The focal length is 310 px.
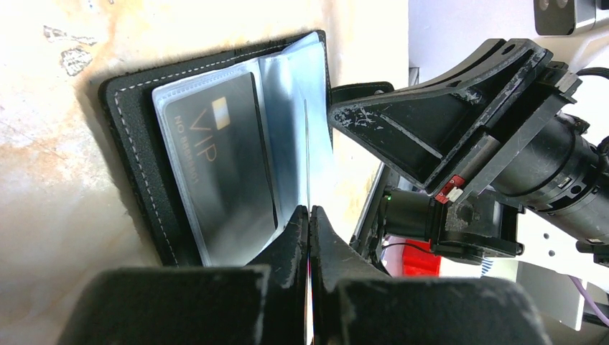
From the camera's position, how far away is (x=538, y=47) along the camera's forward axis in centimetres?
16.3

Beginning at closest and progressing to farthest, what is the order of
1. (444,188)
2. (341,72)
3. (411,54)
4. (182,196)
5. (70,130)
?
(70,130)
(182,196)
(444,188)
(341,72)
(411,54)

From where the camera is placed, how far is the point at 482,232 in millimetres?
325

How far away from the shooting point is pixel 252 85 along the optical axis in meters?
0.139

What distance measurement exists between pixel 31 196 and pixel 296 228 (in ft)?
0.242

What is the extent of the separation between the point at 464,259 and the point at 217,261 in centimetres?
29.8

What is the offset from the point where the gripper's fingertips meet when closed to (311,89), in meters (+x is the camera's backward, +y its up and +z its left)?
(-0.030, 0.067, -0.001)

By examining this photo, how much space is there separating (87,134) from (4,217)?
27 millimetres

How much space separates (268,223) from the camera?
16.4 centimetres

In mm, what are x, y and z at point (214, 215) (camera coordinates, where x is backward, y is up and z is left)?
(-126, -18, 39)

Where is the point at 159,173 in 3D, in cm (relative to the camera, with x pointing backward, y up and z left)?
(-10.2, 0.0, 5.0)

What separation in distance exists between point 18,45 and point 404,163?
0.192 metres

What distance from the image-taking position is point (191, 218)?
0.371 feet

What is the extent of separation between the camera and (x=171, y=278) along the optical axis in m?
0.033

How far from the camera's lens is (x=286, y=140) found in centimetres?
16.0

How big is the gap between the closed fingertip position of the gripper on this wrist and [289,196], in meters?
0.027

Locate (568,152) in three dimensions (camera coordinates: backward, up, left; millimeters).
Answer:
(-186, 12, -157)

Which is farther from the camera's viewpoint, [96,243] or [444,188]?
[444,188]

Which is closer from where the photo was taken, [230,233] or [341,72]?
[230,233]

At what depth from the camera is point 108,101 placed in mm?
85

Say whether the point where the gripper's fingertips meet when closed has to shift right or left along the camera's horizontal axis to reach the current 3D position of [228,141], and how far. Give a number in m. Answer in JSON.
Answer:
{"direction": "left", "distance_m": 0.033}

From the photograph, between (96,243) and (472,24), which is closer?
(96,243)

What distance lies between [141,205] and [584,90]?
640 mm

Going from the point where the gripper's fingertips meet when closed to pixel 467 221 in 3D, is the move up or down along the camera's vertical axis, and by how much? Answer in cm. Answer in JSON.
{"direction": "down", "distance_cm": 3.3}

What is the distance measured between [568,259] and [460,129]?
0.895 feet

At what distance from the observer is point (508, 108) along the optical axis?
0.576ft

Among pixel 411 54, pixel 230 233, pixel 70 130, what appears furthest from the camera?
pixel 411 54
